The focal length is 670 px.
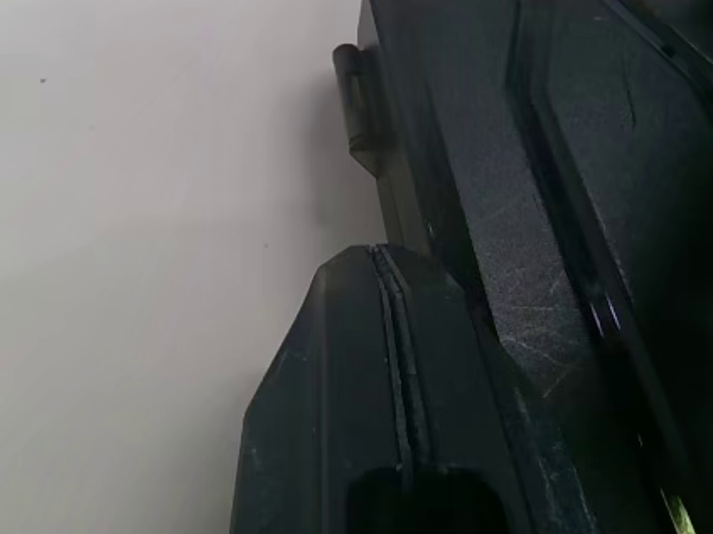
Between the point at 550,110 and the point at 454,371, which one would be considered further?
the point at 550,110

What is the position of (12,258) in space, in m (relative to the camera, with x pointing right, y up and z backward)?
(-0.064, 0.001, -0.121)

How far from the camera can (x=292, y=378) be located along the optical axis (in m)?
0.068

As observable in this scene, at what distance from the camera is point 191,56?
149 mm

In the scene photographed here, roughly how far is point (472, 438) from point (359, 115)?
79 millimetres

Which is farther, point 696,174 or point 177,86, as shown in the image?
point 177,86

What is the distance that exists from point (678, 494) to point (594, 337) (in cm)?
2.1

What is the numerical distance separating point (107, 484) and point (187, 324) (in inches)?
1.14

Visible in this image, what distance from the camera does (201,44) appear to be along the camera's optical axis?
0.151m

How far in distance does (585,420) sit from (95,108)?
0.375 ft

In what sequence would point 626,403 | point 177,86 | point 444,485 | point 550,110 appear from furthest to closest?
1. point 177,86
2. point 550,110
3. point 626,403
4. point 444,485

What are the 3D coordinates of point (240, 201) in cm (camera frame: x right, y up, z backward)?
(-2.3, 1.3, -13.2)

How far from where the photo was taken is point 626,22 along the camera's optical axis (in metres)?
0.126

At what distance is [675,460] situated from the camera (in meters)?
0.085

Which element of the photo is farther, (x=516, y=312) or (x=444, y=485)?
(x=516, y=312)

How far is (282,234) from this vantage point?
12.9 cm

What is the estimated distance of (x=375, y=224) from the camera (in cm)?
13.2

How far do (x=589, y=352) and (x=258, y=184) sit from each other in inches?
2.82

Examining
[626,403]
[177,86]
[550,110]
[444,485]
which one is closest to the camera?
[444,485]

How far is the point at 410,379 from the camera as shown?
0.213ft

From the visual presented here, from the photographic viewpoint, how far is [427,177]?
10.6cm

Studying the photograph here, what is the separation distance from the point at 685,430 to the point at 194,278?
0.081 m

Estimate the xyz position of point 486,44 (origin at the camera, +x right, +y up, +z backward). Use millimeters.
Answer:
(23, 40, -120)
